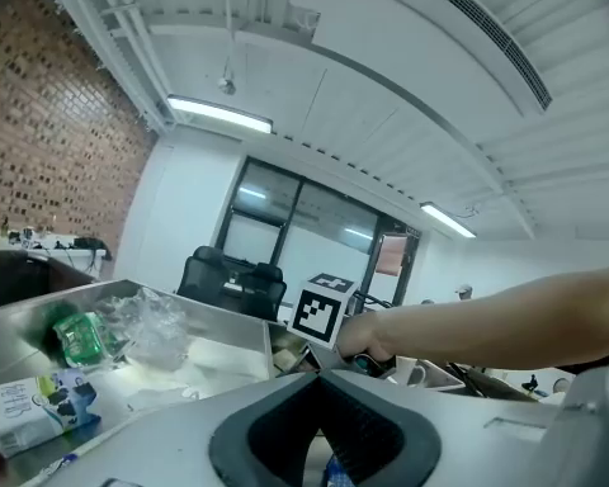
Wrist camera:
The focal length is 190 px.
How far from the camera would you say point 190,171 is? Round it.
Point 190,171 sits about 2.4 m away.

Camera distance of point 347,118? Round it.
Roughly 1.9 m.

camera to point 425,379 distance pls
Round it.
Depth: 0.4 m.

